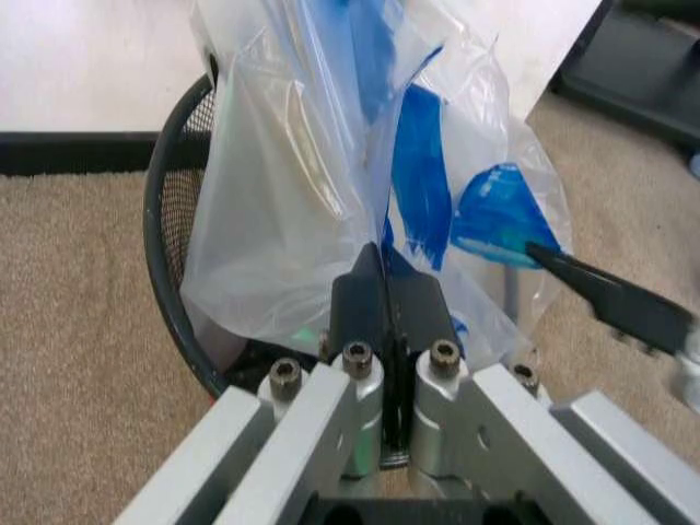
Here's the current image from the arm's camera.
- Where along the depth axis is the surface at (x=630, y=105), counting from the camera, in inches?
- 33.9 inches
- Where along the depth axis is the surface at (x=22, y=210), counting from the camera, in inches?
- 16.7 inches
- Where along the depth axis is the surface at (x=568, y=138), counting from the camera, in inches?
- 33.2 inches
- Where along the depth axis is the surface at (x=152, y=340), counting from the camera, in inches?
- 16.2 inches
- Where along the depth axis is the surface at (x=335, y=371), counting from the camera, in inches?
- 3.2 inches
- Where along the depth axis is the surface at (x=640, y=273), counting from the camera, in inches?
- 27.5 inches
